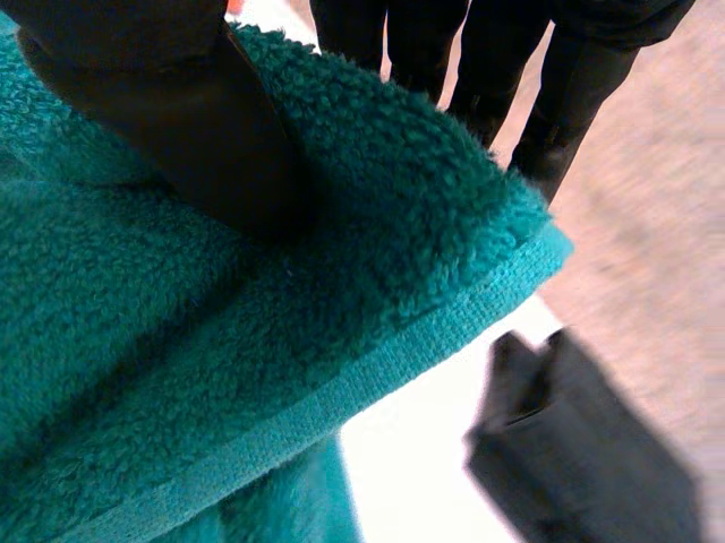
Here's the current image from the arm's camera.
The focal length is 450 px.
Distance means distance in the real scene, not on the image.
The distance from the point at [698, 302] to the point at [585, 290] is five inches.
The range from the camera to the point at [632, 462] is twelve inches.
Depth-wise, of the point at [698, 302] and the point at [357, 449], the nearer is the point at [357, 449].
